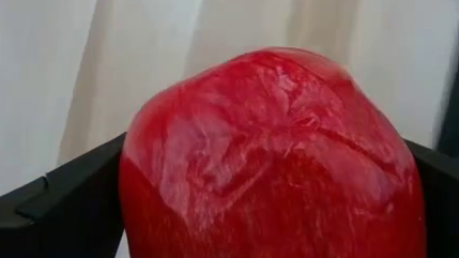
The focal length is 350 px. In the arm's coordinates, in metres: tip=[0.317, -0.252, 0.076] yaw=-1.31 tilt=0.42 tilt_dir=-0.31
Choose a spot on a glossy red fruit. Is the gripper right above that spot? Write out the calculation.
Glossy red fruit: pixel (271, 190)
Going straight down, the gripper lands at: (261, 148)
Gap right in the image ≈ -0.012 m (measured in the arm's xy plane; from this camera angle, the point appears right of the landing spot)
Gap up in the image ≈ -0.001 m
Image right, in the arm's axes = (cos(yaw), sin(yaw)) = (cos(-1.31), sin(-1.31)) = (0.258, -0.966)
Image up, in the arm's axes = (-sin(yaw), cos(yaw)) = (0.966, 0.258)
Move = gap right × image right + gap up × image up = -0.012 × (0.258, -0.966) + (-0.001) × (0.966, 0.258) = (-0.004, 0.011) m
Target = tip + move = (0.317, -0.252) + (-0.004, 0.011) = (0.313, -0.241) m
Distance to move = √((-0.004)² + 0.011²) = 0.012 m
Lined up (within 0.02 m)? 0.012 < 0.02, so yes
